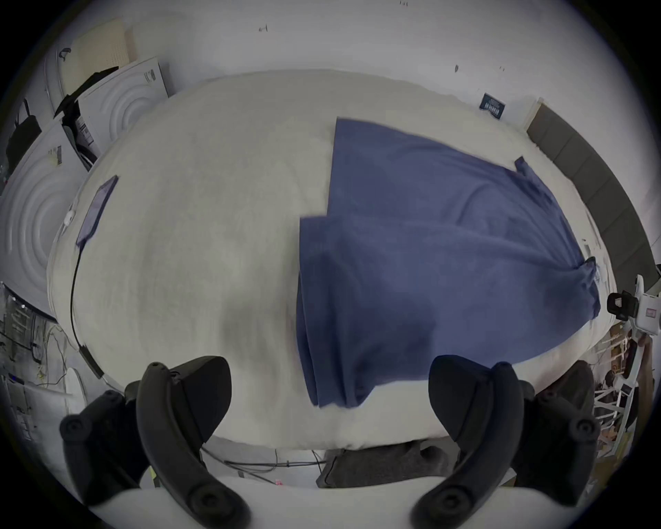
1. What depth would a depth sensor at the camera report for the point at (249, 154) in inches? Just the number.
10
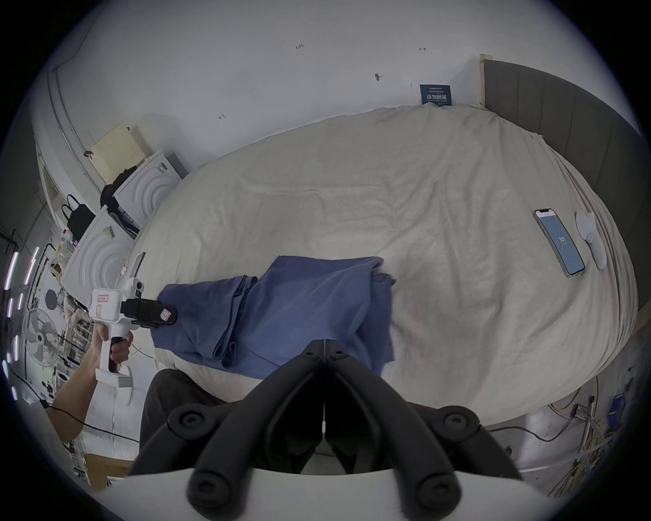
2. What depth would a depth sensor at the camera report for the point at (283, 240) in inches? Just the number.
14
